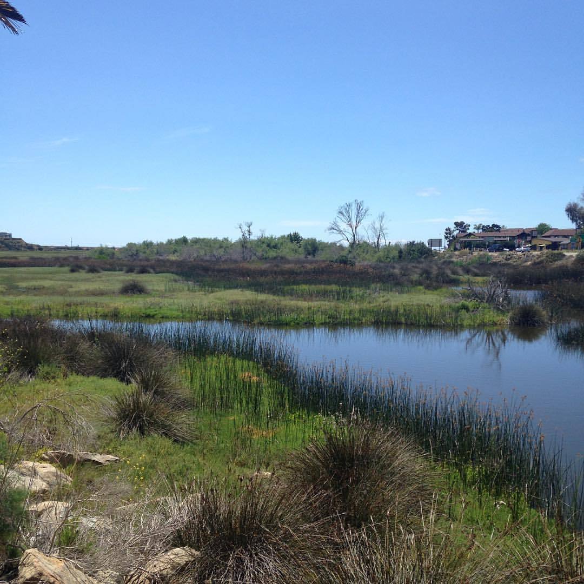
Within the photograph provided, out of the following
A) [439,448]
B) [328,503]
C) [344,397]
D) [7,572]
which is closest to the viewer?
[7,572]

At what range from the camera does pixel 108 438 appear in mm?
8508

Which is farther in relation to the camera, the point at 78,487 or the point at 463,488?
the point at 463,488

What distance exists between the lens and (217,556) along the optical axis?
14.8 feet

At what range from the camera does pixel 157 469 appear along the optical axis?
7.45 meters

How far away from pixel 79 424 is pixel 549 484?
643 cm

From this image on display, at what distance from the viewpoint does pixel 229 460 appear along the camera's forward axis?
806 centimetres

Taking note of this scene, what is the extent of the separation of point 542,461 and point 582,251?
59673 millimetres

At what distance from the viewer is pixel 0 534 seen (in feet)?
12.9

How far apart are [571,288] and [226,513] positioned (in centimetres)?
3324

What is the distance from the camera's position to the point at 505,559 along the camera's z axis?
443cm

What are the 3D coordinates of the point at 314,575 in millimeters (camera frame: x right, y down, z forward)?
(166, 2043, 4020)

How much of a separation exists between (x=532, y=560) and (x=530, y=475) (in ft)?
13.8

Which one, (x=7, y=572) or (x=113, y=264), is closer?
(x=7, y=572)

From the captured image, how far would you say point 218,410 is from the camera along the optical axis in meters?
11.0

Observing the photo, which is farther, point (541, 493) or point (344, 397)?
point (344, 397)

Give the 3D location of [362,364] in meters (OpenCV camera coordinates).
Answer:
(2.16, 2.22, 17.02)

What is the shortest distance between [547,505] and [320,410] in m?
4.95

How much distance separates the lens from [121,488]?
231 inches

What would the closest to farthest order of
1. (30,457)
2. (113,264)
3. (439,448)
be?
(30,457), (439,448), (113,264)

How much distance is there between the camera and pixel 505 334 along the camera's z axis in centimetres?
2392

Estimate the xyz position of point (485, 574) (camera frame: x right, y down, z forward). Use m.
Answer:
(1.36, 1.98, 3.91)

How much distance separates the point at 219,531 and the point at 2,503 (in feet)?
5.53
